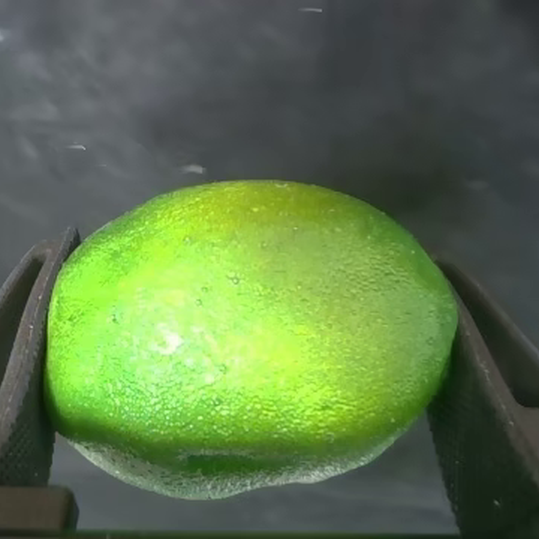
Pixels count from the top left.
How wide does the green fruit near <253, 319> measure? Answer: It measures about 7.4 centimeters.
